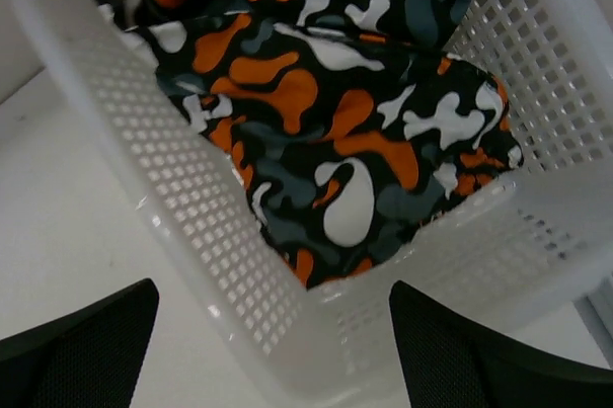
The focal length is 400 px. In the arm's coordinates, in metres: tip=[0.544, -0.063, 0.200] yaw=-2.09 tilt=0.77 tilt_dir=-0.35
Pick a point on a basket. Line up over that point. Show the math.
Basket: at (535, 43)
Where the gripper would land: (308, 244)
Offset right in the picture ≈ 0.129 m
Offset up in the picture ≈ 0.120 m
Picture right, in the arm's axes = (cos(yaw), sin(yaw)) = (cos(-2.09), sin(-2.09)) = (-0.496, -0.868)
Picture up, in the arm's axes = (-sin(yaw), cos(yaw)) = (0.868, -0.496)
Move = offset right × picture right + offset up × picture up = 0.129 × (-0.496, -0.868) + 0.120 × (0.868, -0.496) = (0.040, -0.171) m
New position = tip + move = (0.544, -0.063) + (0.040, -0.171) = (0.584, -0.234) m
Distance to move = √(0.040² + (-0.171)²) = 0.176 m
Lined up to begin with (within 0.02 m)? 0.176 ≥ 0.02, so no
